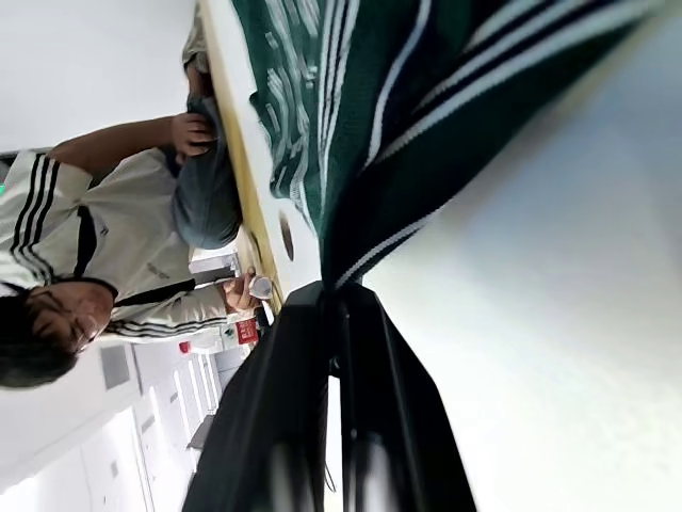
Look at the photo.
3D dist the spot at (617, 464) to the spot at (599, 223) = 48 millimeters
est. distance the spot at (149, 288) to the spot at (631, 496) = 1014 millimeters
lens-to-spot at (653, 168) distance = 49 millimeters
the spot at (599, 442) depth = 66 millimeters
camera depth of the spot at (149, 288) = 890 millimeters
direct distance the spot at (150, 173)–the spot at (599, 442) = 1129 millimeters
the spot at (599, 223) distance from viewpoint = 58 millimeters
the spot at (631, 496) camera distance = 61 millimeters
